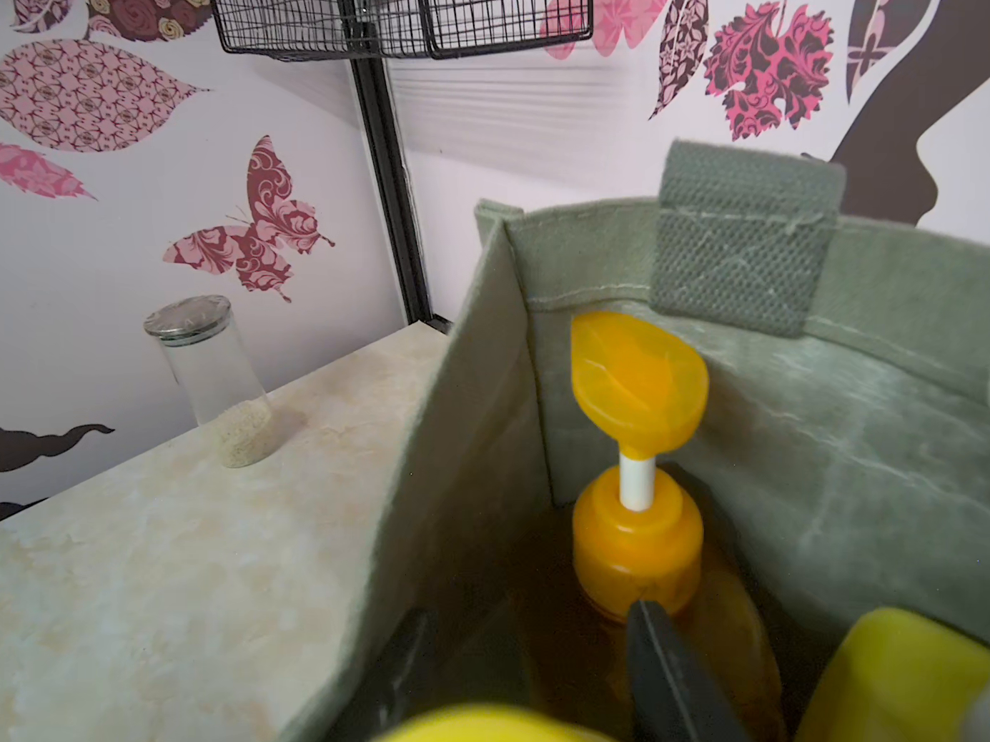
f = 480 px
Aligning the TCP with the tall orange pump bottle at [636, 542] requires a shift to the right.
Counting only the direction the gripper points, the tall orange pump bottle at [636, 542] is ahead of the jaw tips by 1.2 in.
